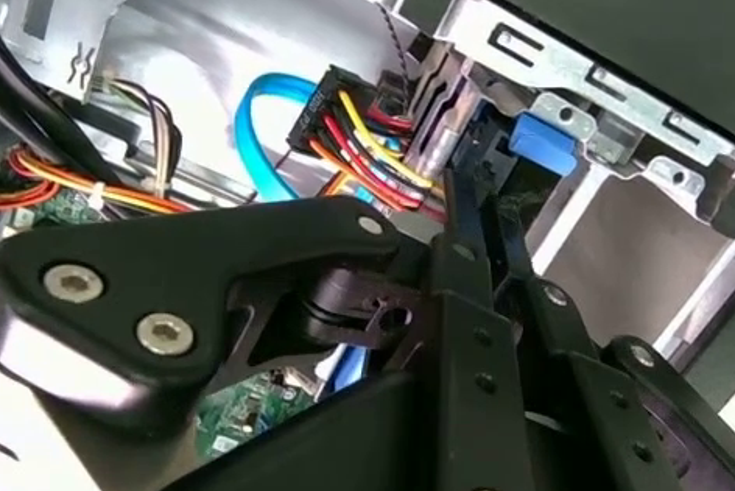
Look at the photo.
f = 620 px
The distance between the camera and the blue bracket at (544, 145) comes out to 15.2 centimeters.
Along its longest axis, the blue bracket at (544, 145) measures 1.7 centimeters.
